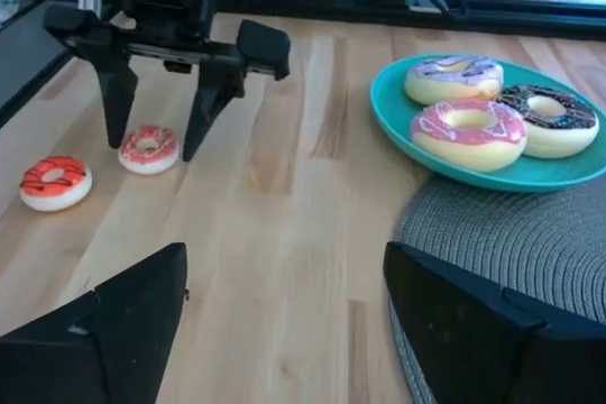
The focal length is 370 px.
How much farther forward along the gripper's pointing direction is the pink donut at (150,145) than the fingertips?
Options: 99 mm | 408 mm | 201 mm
201 mm
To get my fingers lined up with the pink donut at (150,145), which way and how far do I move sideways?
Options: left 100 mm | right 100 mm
left 100 mm
